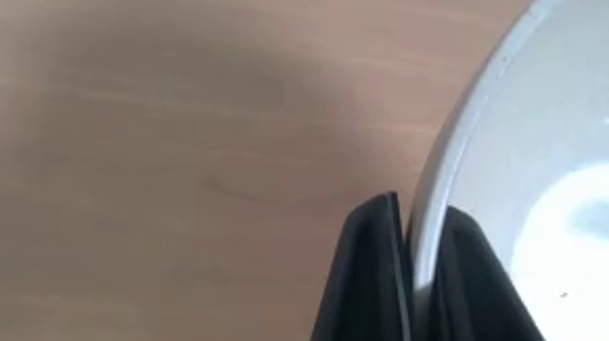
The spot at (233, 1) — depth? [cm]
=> Approximately 30 cm.
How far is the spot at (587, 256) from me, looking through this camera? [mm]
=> That's 156 mm.
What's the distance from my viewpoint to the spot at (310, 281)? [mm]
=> That's 231 mm.
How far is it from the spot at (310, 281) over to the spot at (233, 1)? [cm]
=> I'd say 13 cm.
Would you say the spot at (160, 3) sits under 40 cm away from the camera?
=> yes
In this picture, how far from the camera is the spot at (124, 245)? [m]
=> The camera is 0.22 m from the spot at (124, 245).
